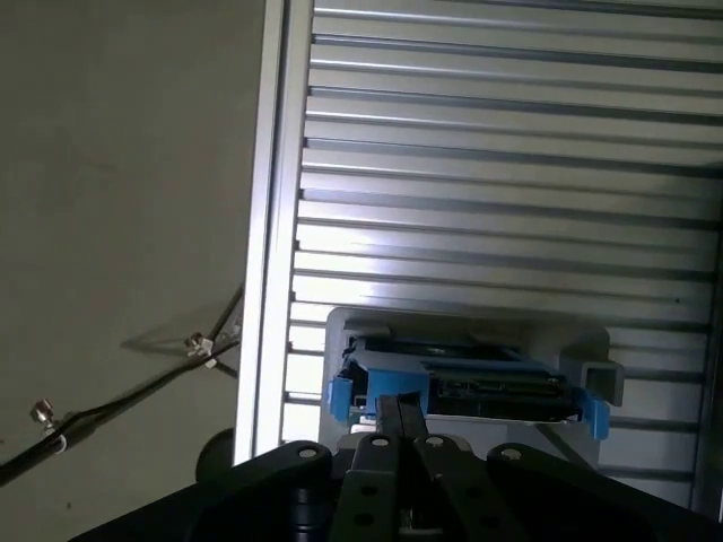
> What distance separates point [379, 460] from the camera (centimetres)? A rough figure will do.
Roughly 11 centimetres from the viewpoint.
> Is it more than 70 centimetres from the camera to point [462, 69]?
nope
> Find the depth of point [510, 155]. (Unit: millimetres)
Around 351 millimetres.
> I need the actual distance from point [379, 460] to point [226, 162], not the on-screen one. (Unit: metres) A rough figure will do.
Roughly 1.15 metres.
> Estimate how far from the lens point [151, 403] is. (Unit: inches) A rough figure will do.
Estimated at 45 inches.
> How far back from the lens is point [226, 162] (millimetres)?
1145 millimetres.
